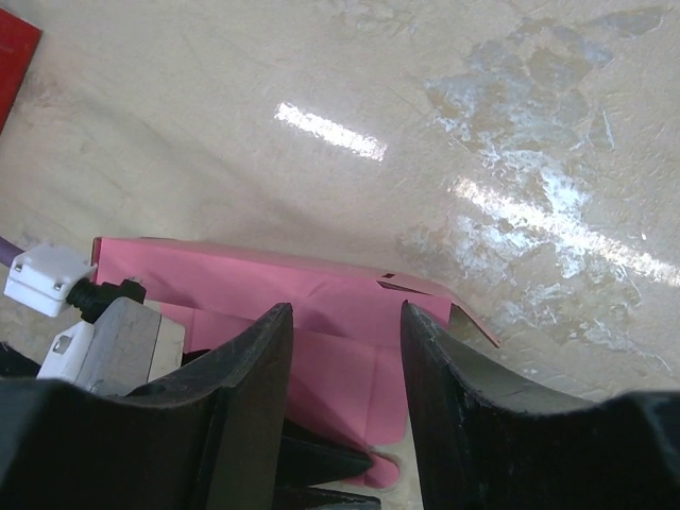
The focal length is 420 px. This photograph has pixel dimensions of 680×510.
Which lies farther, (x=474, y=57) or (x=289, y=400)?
(x=289, y=400)

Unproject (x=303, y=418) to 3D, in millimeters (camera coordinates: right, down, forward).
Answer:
(-27, 94, 250)

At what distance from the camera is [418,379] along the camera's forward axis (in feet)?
0.35

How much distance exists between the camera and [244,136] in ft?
0.82

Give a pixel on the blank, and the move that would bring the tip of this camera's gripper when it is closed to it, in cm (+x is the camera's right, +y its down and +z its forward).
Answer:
[319, 299], offset (-1.1, -0.3, 2.2)

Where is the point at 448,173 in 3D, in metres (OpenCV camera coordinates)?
(0.054, -0.047, 0.226)

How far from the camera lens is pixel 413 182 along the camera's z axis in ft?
0.76

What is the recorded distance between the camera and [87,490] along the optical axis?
0.04 meters

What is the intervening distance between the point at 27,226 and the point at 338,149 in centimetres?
23.0

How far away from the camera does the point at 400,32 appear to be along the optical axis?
227 mm

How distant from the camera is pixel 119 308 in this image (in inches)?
4.95

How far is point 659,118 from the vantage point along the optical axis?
20.2cm

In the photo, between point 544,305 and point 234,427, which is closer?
point 234,427

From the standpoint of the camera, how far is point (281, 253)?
0.24 meters

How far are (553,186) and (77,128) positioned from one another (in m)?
0.30

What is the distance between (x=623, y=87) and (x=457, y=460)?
0.707ft

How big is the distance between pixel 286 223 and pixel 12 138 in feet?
0.70

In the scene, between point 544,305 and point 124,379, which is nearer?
point 124,379
